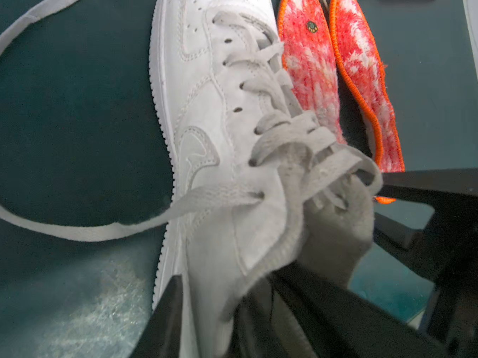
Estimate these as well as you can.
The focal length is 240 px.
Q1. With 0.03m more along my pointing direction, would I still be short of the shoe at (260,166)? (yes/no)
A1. no

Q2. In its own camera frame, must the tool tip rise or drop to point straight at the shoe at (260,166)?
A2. up

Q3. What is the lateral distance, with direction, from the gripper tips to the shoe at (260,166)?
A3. right by 0.020m

